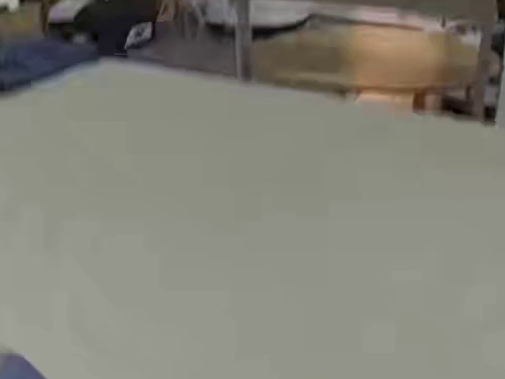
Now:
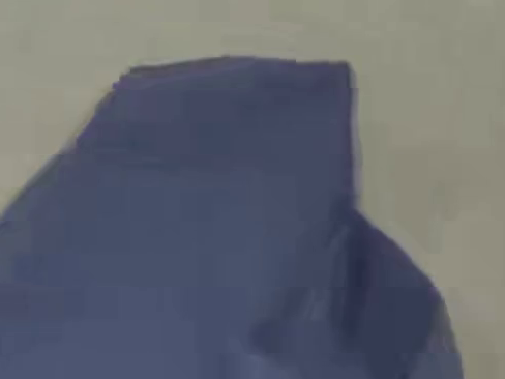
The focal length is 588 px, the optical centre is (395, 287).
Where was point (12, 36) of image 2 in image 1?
[145, 279]
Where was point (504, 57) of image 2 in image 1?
[472, 365]
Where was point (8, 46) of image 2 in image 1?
[143, 288]
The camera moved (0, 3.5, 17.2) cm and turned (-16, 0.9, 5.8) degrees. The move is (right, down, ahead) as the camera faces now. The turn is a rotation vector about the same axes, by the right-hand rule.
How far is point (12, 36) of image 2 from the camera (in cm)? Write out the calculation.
In image 1: (145, 279)
Lens distortion: too large to triangulate
Depth ≈ 28.2 cm
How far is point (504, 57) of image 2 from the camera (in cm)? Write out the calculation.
In image 1: (472, 365)
Lens distortion: too large to triangulate
Depth ≈ 24.3 cm
